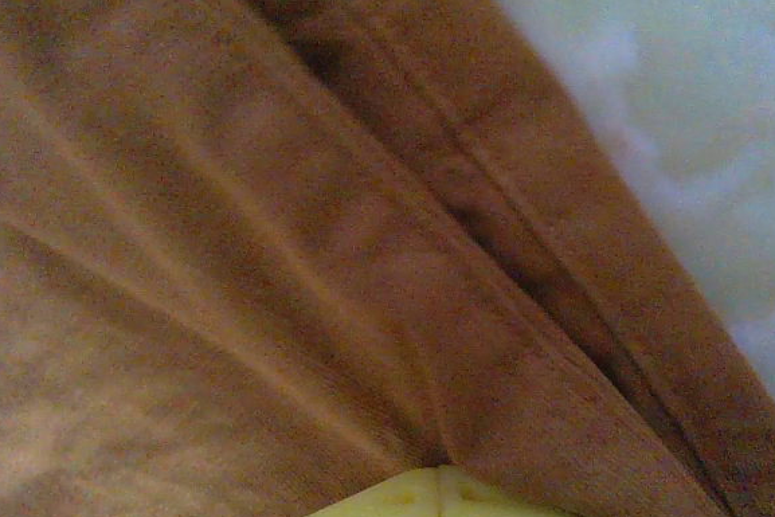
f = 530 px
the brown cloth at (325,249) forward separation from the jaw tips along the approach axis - 1.3 centimeters
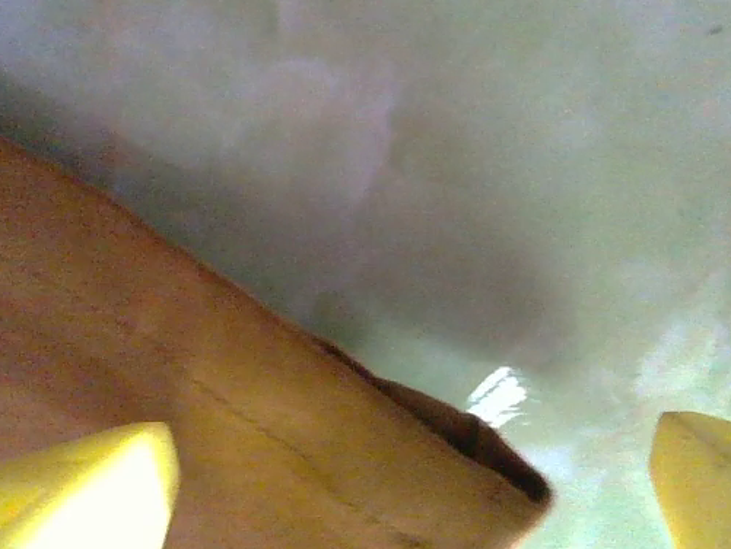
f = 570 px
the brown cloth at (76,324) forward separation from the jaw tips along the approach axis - 0.8 centimeters
